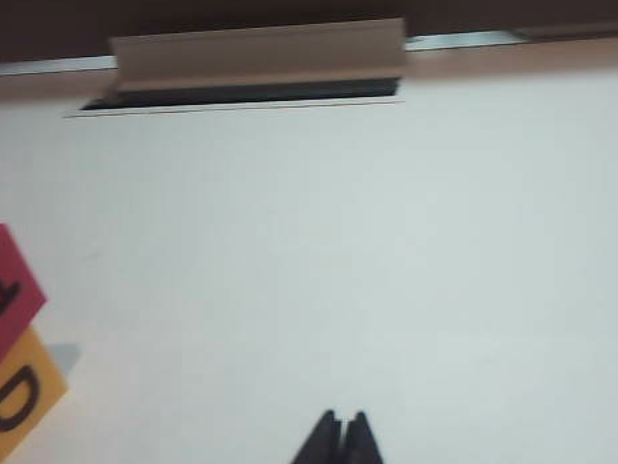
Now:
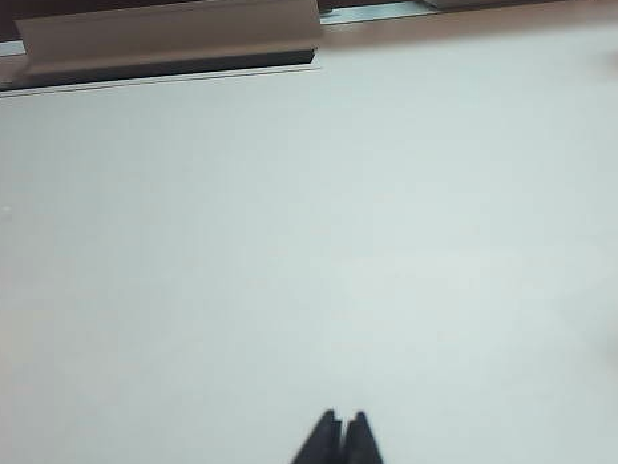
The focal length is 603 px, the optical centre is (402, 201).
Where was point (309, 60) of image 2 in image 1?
[392, 91]
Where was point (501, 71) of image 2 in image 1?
[597, 116]
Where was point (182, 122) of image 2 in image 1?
[266, 156]
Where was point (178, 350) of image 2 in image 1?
[259, 428]
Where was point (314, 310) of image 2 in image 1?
[399, 394]
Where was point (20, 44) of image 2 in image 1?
[112, 59]
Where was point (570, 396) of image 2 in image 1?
out of view
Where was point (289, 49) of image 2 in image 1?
[372, 77]
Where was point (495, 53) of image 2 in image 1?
[589, 94]
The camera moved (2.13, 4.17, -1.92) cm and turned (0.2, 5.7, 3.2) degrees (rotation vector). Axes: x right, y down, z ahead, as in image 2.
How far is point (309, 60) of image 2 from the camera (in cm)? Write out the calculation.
In image 1: (392, 91)
Lens distortion: small
Without the rotation = (392, 91) rotated by (-0.2, -5.7, -3.2) degrees = (326, 95)
Parallax in y = 95 - 60 = 35 px
Pixels from centre = 95 - 201 = -106 px
Depth = (focal length * move down - pixels from centre * move ahead) / parallax = (603 * 4.17 - (-106) * (-1.92)) / 35 = (2514.51 - 203.52) / 35 = 2310.99 / 35 = 66.0 cm
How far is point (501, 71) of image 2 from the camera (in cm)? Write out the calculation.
In image 1: (597, 116)
Lens distortion: small
Without the rotation = (597, 116) rotated by (-0.2, -5.7, -3.2) degrees = (528, 112)
Parallax in y = 112 - 71 = 41 px
Pixels from centre = 112 - 201 = -89 px
Depth = (focal length * move down - pixels from centre * move ahead) / parallax = (603 * 4.17 - (-89) * (-1.92)) / 41 = (2514.51 - 170.88) / 41 = 2343.63 / 41 = 57.2 cm
